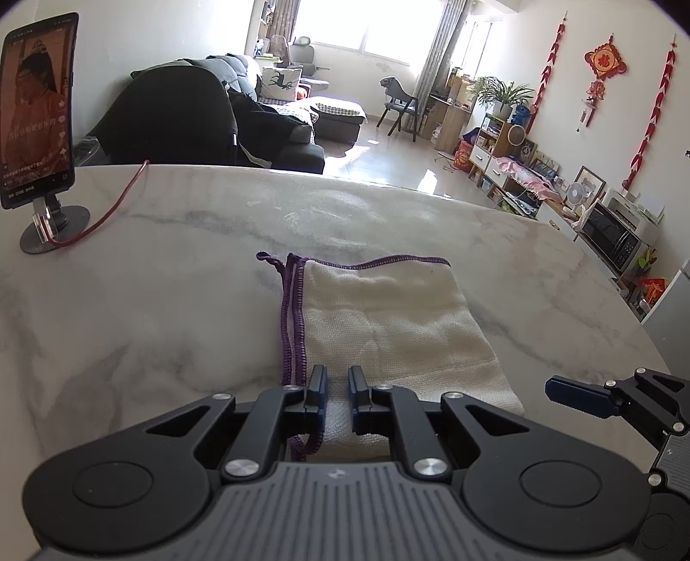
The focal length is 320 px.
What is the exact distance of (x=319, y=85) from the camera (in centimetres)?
338.4

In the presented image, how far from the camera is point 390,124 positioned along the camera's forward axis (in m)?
4.084

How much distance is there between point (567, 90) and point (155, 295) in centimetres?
336.4

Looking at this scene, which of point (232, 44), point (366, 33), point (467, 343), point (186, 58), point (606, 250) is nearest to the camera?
point (467, 343)

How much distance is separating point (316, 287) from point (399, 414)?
0.426 feet

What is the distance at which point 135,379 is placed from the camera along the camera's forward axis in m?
0.146

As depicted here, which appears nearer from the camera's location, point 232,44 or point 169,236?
point 169,236

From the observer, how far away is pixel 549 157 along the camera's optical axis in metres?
2.262

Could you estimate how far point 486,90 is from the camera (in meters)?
2.665

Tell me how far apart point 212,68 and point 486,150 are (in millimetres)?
2694

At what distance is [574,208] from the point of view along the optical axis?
6.299 ft

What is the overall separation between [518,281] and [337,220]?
20.4 cm

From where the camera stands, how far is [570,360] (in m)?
0.230

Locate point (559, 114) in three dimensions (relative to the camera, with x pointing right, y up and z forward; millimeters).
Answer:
(2052, 1674, 2038)

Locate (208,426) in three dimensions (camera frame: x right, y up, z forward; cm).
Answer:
(-3.2, -3.3, 7.2)

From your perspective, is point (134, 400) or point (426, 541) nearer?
point (426, 541)

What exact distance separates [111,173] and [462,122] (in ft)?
14.158

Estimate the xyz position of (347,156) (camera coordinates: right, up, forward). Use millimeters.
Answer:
(109, 1279, 2729)

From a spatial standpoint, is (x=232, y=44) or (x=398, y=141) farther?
(x=398, y=141)

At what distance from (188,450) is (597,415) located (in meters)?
0.203

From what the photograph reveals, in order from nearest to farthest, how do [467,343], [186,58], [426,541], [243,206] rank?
1. [426,541]
2. [467,343]
3. [243,206]
4. [186,58]

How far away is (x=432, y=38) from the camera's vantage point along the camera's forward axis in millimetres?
3296

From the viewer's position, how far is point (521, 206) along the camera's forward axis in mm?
2295
